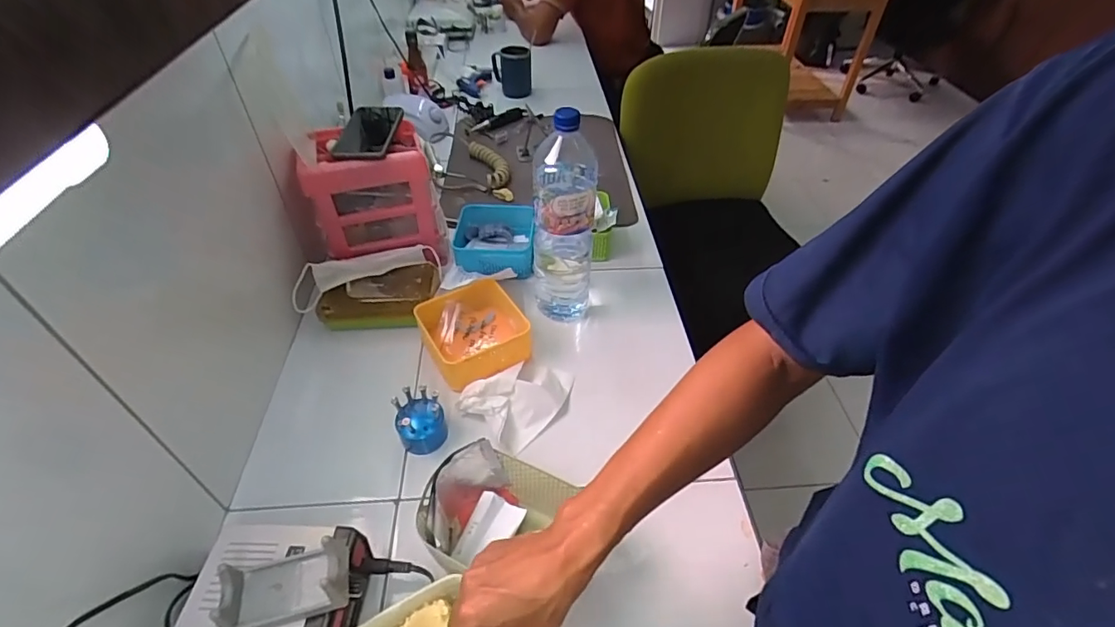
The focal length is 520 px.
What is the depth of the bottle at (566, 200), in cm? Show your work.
Opposite edges: (564, 106), (564, 321)
Real size ≈ 30.1 cm
Size in the image = 321 - 106 = 215 px
Depth = focal length · real size / size in the image = 520 · 30.1 / 215 = 72.8 cm
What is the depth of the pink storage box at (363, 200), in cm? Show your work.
Opposite edges: (302, 191), (438, 192)
Real size ≈ 21.9 cm
Size in the image = √((438 - 302)² + (192 - 191)²) = 136 px
Depth = focal length · real size / size in the image = 520 · 21.9 / 136 = 83.7 cm
